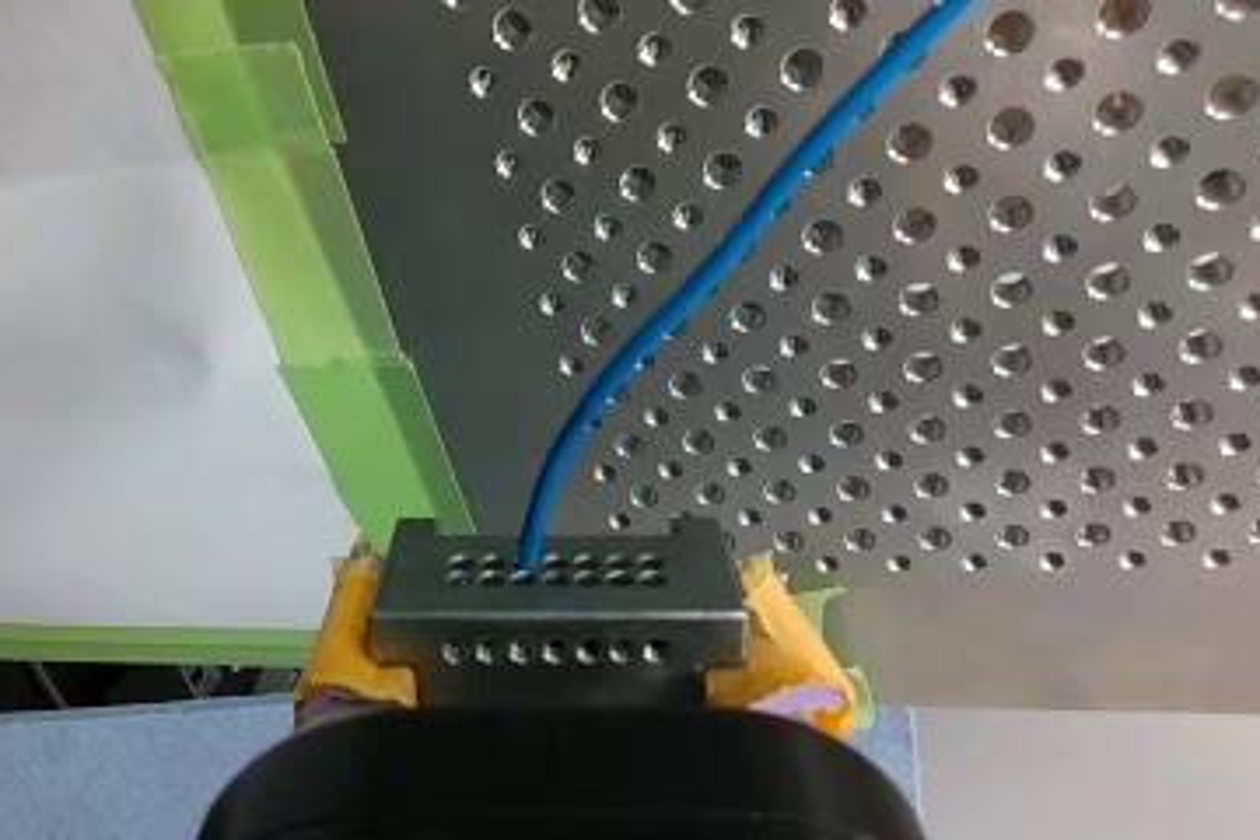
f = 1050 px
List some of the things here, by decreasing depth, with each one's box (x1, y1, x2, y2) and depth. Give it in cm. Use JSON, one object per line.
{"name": "green tape", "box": [794, 588, 875, 732], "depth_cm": 33.2}
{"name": "green tape", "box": [287, 360, 472, 546], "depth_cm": 33.0}
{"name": "green tape", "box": [161, 46, 399, 364], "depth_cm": 26.8}

